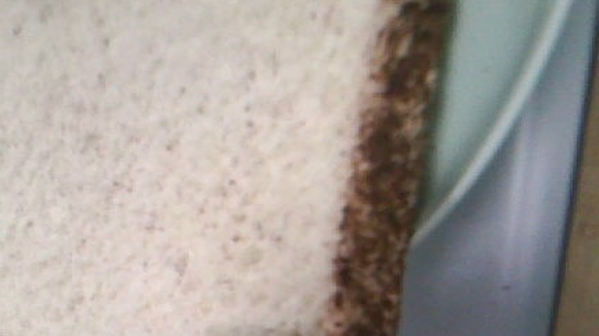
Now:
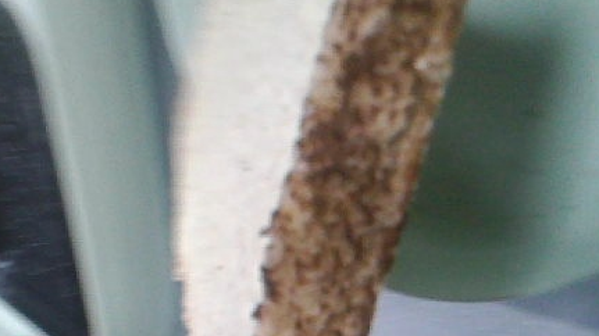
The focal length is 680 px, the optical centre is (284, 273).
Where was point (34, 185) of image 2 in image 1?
out of view
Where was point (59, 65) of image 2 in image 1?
out of view
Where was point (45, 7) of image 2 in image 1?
out of view
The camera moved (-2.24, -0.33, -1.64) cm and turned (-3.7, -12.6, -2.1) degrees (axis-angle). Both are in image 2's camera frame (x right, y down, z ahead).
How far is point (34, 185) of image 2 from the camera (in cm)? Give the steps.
Same point in image 1: out of view, so can't triangulate
Depth by eye ~ 26.1 cm
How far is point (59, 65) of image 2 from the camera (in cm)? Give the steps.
Same point in image 1: out of view, so can't triangulate
Depth by eye ~ 22.1 cm
